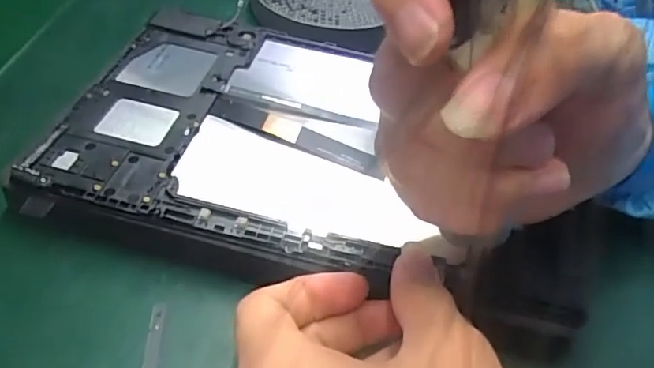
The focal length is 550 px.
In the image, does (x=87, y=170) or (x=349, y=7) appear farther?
(x=349, y=7)

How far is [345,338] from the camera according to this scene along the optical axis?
213mm

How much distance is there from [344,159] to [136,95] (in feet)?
0.365

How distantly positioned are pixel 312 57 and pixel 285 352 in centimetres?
20.8

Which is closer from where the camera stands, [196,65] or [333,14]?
[196,65]

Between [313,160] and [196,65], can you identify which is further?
[196,65]

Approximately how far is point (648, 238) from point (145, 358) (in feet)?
0.812

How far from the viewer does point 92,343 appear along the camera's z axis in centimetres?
21.6

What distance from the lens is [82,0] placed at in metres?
0.367

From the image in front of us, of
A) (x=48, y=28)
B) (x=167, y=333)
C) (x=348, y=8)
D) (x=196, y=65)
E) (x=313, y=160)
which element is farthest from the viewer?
(x=348, y=8)

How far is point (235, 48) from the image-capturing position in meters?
0.311

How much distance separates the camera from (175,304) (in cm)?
23.0

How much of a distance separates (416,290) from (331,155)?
0.099 metres

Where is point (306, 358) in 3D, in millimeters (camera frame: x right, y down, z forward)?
(-6, 49, 158)

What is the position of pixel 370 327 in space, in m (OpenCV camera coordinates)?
(0.017, 0.055, 0.217)

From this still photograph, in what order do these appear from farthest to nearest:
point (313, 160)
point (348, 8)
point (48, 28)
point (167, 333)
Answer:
point (348, 8), point (48, 28), point (313, 160), point (167, 333)

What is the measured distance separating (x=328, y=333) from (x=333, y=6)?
9.97 inches

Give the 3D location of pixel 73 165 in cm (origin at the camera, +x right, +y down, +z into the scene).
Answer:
(-11.0, -0.8, 24.2)

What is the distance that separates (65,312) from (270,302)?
0.089 meters

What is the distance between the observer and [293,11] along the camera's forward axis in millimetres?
380

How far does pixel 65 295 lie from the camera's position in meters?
0.228

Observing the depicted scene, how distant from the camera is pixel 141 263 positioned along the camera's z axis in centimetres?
24.1

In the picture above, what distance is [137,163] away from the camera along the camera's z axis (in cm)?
24.7
